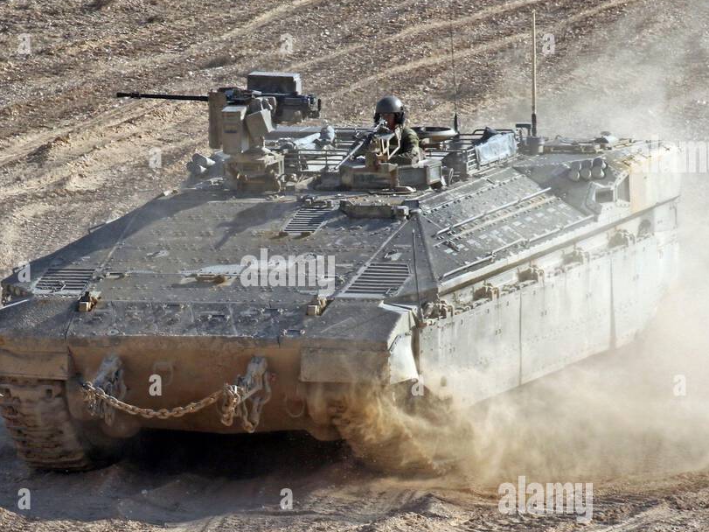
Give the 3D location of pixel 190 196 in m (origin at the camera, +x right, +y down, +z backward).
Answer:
(-1.23, -0.52, -14.43)

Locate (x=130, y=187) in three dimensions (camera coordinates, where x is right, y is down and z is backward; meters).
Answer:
(-2.59, -0.91, -22.25)

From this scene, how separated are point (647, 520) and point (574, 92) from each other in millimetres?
13073

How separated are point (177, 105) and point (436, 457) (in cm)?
1231

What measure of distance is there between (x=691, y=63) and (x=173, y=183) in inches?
293

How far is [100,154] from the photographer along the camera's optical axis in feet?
76.1

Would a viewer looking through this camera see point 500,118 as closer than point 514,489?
No

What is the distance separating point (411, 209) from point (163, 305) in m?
1.98

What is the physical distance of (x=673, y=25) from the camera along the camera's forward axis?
1042 inches

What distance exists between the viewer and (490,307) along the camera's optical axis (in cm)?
1321

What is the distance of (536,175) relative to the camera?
1506 centimetres

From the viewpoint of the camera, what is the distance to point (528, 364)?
45.3 ft

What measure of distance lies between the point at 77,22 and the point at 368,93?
16.1 feet

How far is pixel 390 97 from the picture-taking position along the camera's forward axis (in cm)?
1451

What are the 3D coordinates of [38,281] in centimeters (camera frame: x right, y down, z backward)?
(-220, 11, -1335)

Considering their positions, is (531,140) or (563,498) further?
(531,140)

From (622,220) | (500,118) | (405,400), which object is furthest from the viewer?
(500,118)

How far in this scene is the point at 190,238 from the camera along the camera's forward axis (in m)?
13.6

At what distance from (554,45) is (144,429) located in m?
13.6

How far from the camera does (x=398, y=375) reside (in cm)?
1214

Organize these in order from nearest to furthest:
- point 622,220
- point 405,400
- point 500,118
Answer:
point 405,400, point 622,220, point 500,118

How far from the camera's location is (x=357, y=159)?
1460cm
